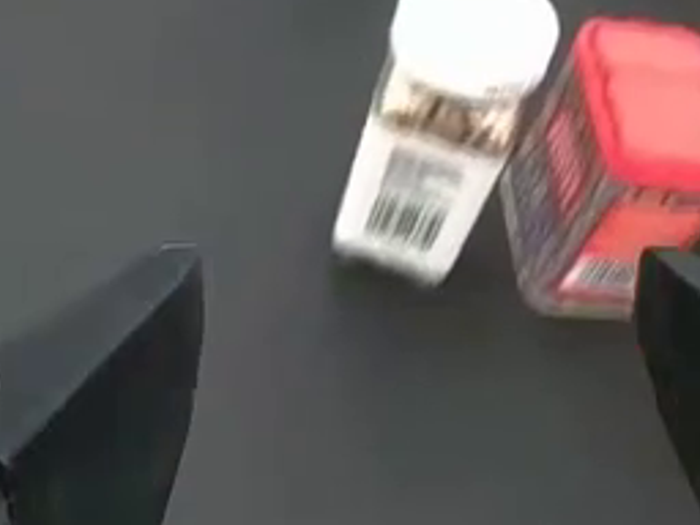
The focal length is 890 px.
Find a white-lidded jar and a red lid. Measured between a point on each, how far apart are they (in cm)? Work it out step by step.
White-lidded jar: pixel (477, 23), depth ≈ 24.4 cm
Red lid: pixel (660, 99), depth ≈ 27.5 cm
Offset across the image ≈ 6.5 cm
Depth offset = 27.5 - 24.4 = 3.1 cm
Total distance = √(offset across the image² + depth offset²) = √(6.5² + 3.1²) = 7.2 cm
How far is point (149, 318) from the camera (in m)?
0.085
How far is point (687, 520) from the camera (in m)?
0.275
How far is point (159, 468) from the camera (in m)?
0.090
